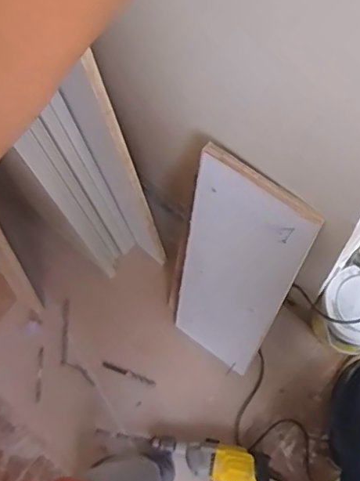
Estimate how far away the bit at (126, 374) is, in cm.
133.2
